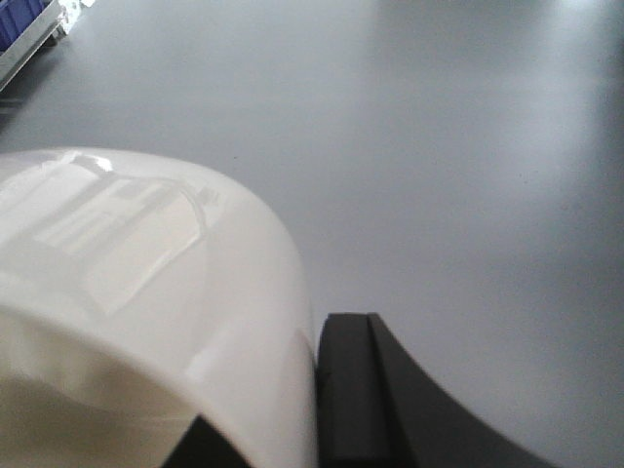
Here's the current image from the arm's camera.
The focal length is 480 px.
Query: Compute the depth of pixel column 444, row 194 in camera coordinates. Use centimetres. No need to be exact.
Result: Its depth is about 142 cm.
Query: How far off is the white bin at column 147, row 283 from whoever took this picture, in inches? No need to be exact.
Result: Maybe 3 in.
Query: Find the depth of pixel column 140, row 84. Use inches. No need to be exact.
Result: I'd estimate 80 in.
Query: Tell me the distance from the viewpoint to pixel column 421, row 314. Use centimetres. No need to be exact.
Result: I'd say 119 cm.
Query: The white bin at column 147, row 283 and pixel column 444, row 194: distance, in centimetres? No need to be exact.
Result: approx 140 cm
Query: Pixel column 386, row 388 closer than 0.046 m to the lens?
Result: No
